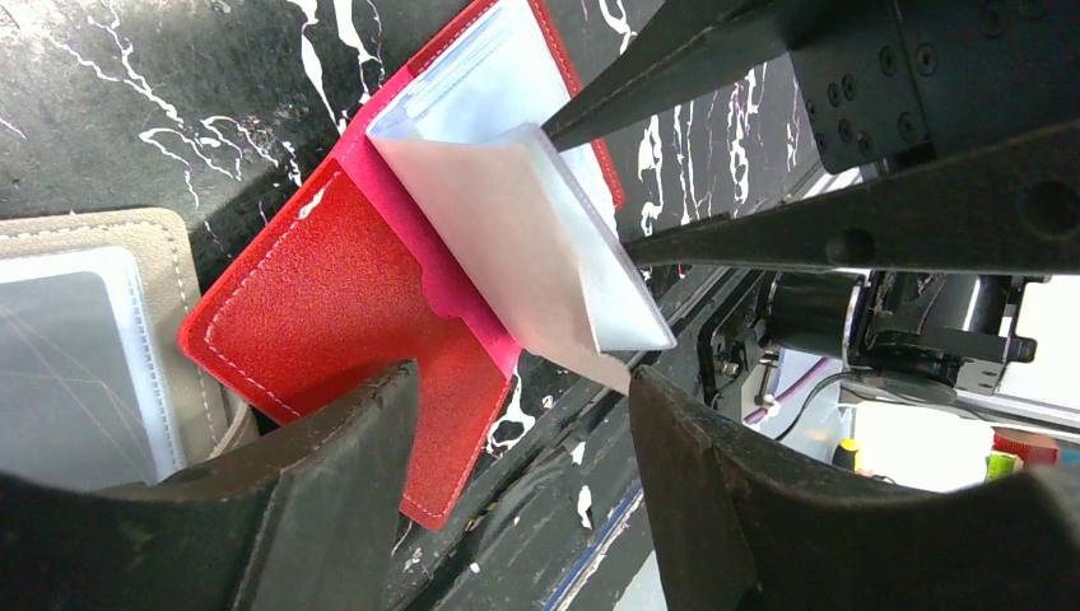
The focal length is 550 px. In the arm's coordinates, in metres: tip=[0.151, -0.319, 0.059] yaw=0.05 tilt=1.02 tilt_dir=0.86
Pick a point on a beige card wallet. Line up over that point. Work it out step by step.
Beige card wallet: at (89, 344)
Where the gripper would land: (443, 353)
Error right in the picture ~ -0.085 m
Error up in the picture ~ 0.019 m
Picture right, in the arm's axes = (cos(yaw), sin(yaw)) = (cos(0.05), sin(0.05)) = (0.999, 0.050)
Picture up, in the arm's axes = (-sin(yaw), cos(yaw)) = (-0.050, 0.999)
Move = error right * picture right + error up * picture up = -0.085 * (0.999, 0.050) + 0.019 * (-0.050, 0.999) = (-0.086, 0.015) m
Target = tip + move = (0.151, -0.319) + (-0.086, 0.015) = (0.065, -0.304) m
Distance to move = sqrt((-0.086)**2 + 0.015**2) = 0.087 m
Lined up before moving (within 0.02 m)? 0.087 >= 0.02, so no
